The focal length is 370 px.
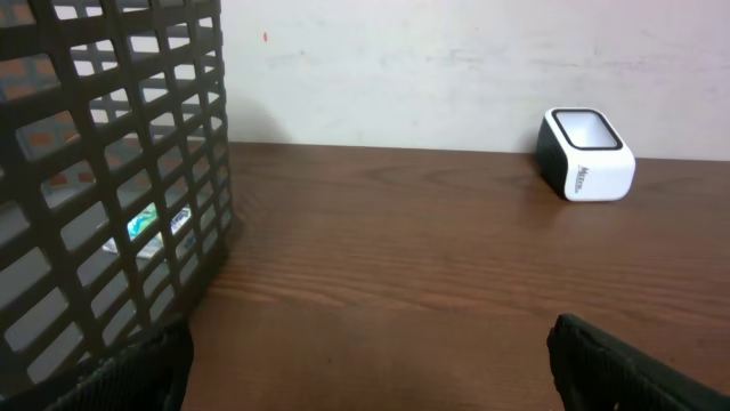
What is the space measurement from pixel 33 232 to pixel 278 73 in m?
0.470

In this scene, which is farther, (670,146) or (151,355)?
(670,146)

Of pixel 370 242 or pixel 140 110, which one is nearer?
pixel 140 110

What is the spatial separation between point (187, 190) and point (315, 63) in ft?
1.164

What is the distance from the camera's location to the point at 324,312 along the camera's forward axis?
0.315 meters

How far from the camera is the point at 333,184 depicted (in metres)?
0.505

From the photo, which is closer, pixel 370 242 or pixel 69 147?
pixel 69 147

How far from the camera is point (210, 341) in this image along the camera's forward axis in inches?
11.32

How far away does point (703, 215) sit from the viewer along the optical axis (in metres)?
0.450

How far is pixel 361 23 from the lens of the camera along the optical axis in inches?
20.57

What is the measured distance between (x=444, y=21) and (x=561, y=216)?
30.6cm

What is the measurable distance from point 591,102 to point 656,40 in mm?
106

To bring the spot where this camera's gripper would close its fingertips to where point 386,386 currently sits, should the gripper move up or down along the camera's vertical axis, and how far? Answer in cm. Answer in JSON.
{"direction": "down", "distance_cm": 9.3}

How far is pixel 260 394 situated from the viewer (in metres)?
0.253

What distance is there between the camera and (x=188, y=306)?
304mm

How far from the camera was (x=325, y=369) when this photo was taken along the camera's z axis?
27.0 centimetres

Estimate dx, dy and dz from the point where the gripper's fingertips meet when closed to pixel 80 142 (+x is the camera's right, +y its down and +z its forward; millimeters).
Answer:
(-129, -62, 69)

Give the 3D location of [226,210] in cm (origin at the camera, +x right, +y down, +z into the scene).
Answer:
(-13.2, 0.4, 34.2)

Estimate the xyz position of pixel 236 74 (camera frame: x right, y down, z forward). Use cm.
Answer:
(-20.6, -20.3, 57.2)

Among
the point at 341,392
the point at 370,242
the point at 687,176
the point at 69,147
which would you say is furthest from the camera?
the point at 687,176

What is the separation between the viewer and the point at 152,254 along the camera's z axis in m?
0.245

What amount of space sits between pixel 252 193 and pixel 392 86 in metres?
0.263

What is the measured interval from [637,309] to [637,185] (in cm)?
26.3

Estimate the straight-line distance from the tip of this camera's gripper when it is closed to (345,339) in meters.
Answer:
0.210

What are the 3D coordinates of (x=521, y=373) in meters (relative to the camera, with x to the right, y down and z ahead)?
(0.112, 0.123, 0.269)

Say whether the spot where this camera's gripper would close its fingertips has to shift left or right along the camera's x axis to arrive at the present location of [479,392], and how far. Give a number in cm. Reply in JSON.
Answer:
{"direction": "right", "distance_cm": 7.8}

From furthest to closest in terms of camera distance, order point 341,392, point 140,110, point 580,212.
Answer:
point 580,212, point 341,392, point 140,110
